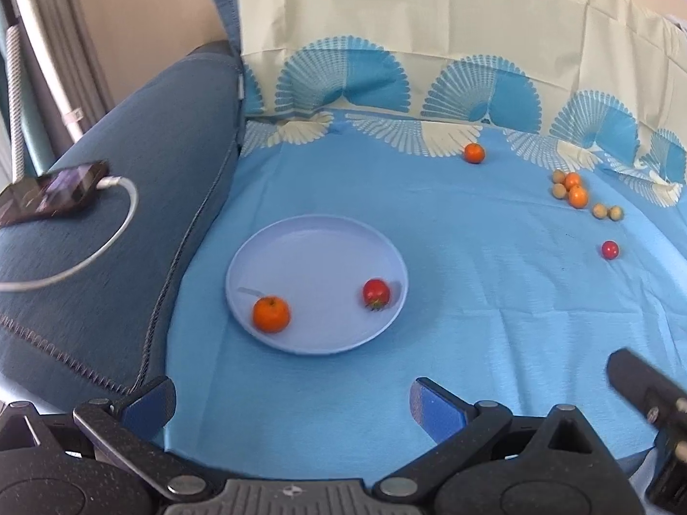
The pale blue plate at pixel column 314, row 261 is fixed. To meet it, should the phone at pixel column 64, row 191 go farther from the camera or closer to the camera? Reply with one of those two words. -> Farther
To end up at the orange at pixel column 271, row 316, should the blue cloth at pixel column 516, row 311 be nudged left or right? -> Left
Along the horizontal axis of the image, is the blue cloth at pixel column 516, row 311 left or right of the phone? -> Right
Direction check: does moving the red tomato at pixel column 376, row 294 to the orange at pixel column 271, row 316 mean going left or right in the image? -> Left
To place the phone at the pale blue plate at pixel column 314, row 261, which direction across the image would it travel, left or right? -> Right
If you start at the red tomato at pixel column 376, row 294 and move toward the phone in the picture, do you go down or up? -> Up
